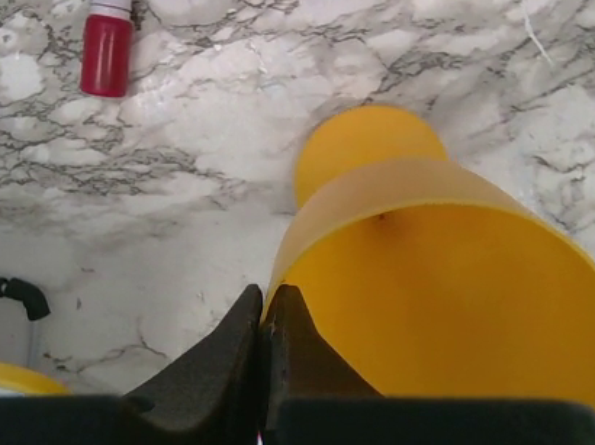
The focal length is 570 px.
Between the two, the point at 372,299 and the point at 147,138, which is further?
the point at 147,138

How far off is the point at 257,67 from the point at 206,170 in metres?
0.055

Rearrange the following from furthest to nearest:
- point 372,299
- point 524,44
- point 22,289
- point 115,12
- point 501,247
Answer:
point 22,289 > point 524,44 > point 115,12 > point 372,299 > point 501,247

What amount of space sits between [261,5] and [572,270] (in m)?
0.190

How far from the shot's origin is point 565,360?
0.138 metres

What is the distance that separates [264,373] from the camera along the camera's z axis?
0.087 meters

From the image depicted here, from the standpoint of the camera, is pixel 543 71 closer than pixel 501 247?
No

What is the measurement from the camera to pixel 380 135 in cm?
26.6

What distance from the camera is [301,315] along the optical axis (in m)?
0.117

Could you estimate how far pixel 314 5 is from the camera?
0.864 feet

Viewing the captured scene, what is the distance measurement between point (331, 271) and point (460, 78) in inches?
5.26

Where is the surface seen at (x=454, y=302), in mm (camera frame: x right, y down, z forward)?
(51, 26, 183)

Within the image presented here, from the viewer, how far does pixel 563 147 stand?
281 mm

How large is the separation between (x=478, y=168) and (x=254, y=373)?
0.734 feet

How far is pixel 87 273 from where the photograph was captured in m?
0.293

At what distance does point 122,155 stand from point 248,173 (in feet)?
0.205

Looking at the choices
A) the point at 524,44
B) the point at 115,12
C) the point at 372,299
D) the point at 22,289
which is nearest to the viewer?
the point at 372,299

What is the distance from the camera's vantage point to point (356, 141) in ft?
0.874

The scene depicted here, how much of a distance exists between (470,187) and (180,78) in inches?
7.16

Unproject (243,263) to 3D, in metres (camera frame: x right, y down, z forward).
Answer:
(-0.028, 0.021, 0.293)

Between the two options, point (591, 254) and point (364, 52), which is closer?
point (364, 52)

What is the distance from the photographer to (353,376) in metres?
0.086

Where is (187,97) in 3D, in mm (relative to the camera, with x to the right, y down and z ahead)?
(-52, -60, 273)
